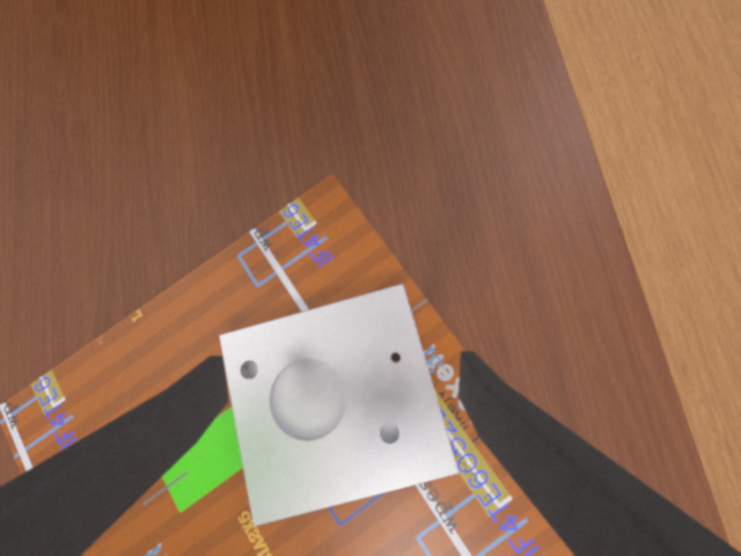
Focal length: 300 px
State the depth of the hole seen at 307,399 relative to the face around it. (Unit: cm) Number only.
0.5
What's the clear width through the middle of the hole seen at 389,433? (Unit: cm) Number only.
0.9
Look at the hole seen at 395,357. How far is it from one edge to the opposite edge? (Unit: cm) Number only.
0.5
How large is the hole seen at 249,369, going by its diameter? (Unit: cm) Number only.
1.0
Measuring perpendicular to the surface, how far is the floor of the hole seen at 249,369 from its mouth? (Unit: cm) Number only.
0.8
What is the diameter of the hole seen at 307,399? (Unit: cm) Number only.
3.8
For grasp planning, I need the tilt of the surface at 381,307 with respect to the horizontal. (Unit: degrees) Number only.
0
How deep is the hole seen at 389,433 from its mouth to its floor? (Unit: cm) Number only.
0.5
